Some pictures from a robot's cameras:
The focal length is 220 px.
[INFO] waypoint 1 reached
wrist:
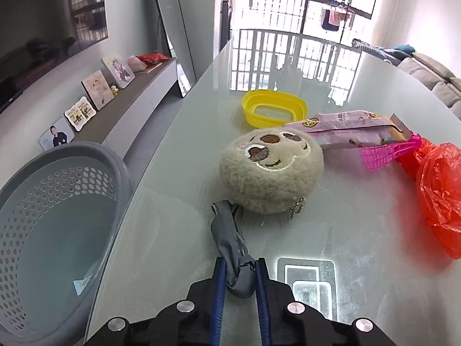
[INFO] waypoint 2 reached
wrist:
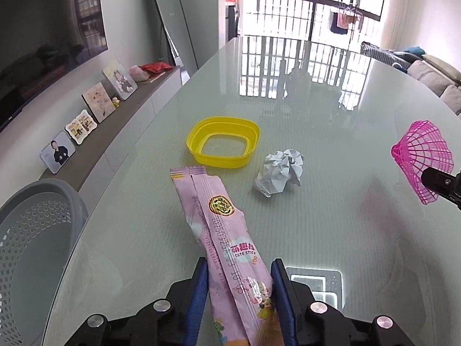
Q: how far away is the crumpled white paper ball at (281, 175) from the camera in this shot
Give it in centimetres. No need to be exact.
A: Approx. 19 cm.
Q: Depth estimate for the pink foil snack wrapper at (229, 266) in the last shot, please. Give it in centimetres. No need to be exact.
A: Approx. 11 cm.
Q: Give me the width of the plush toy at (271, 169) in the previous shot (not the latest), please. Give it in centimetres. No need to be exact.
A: Approx. 7 cm.
